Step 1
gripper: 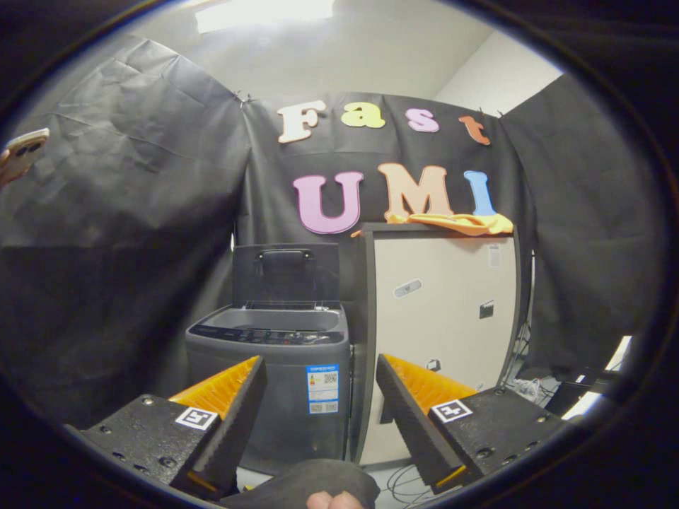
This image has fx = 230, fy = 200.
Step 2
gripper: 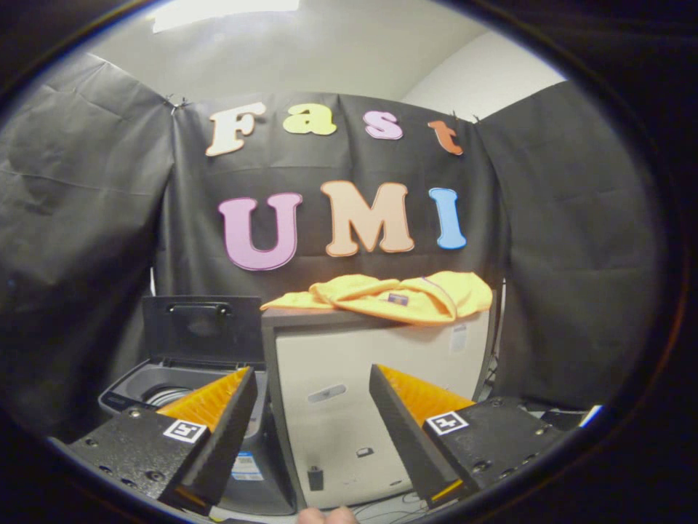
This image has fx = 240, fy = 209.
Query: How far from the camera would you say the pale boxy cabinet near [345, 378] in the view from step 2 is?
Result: The depth is 27.7 cm.
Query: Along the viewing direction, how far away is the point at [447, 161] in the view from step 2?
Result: That's 92.9 cm.
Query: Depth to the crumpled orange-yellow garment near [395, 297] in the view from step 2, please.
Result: Roughly 30.1 cm.
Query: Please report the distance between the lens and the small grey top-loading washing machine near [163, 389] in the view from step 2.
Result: It's 32.9 cm away.
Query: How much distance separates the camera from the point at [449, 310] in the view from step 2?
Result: 28.5 cm, roughly.
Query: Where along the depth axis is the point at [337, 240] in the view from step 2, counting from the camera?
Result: Looks like 78.2 cm.
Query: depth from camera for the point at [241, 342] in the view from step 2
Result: Close to 52.2 cm.
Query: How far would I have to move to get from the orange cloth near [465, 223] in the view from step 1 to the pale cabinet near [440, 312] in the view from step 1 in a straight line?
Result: I'd say 19.8 cm.
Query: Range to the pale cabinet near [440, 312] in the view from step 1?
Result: The pale cabinet near [440, 312] in the view from step 1 sits about 40.6 cm away.
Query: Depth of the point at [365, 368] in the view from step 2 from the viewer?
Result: About 28.4 cm from the camera.
